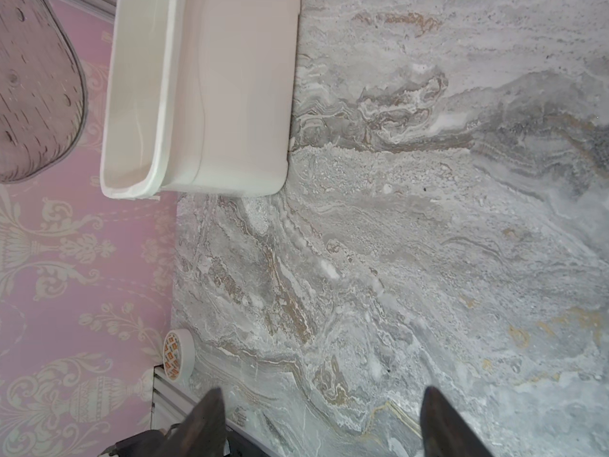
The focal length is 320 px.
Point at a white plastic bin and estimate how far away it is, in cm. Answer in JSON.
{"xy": [207, 8], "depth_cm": 34.5}
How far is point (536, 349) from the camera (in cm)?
24.0
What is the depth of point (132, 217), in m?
0.716
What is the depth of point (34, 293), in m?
0.597
